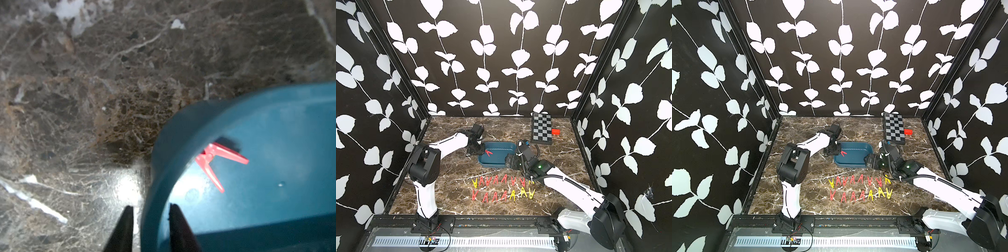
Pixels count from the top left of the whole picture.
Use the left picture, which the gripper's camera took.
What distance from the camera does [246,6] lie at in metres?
0.109

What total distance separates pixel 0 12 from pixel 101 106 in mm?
74

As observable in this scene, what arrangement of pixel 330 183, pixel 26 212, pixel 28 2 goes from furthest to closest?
1. pixel 330 183
2. pixel 26 212
3. pixel 28 2

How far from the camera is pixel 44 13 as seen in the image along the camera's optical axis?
0.082m

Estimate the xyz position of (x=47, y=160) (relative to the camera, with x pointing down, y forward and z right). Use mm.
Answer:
(23, 102, -85)

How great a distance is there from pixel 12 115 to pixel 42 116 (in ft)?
0.062

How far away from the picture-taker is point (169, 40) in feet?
0.336

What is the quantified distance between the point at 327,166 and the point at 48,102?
0.739 feet

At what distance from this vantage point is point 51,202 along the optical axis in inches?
4.31

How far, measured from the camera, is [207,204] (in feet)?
0.444

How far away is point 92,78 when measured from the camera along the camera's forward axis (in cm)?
9.7

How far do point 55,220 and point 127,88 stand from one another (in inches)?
4.38

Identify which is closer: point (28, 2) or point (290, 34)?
point (28, 2)

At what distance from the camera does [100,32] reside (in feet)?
0.301

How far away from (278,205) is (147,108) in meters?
0.140

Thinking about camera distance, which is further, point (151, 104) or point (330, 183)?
point (330, 183)

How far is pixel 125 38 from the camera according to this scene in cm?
9.6

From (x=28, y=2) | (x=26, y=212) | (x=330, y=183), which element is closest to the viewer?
(x=28, y=2)

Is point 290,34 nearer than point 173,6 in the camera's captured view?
No

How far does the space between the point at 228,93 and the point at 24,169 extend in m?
0.154

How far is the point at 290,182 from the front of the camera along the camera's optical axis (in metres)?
0.148

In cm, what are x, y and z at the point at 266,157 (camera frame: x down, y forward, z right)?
(2.3, 13.6, 7.8)

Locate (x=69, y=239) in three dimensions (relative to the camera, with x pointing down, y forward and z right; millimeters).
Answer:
(85, 119, -80)
